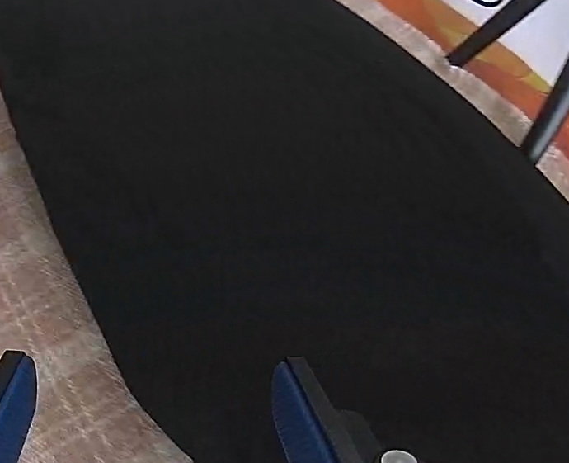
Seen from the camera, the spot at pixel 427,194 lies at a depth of 240 millimeters.
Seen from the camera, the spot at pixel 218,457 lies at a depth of 152 millimeters.
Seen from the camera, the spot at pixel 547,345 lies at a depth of 208 millimeters.
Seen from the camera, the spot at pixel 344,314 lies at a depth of 189 millimeters.
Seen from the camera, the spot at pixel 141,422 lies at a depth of 156 millimeters.
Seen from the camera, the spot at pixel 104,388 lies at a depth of 158 millimeters.
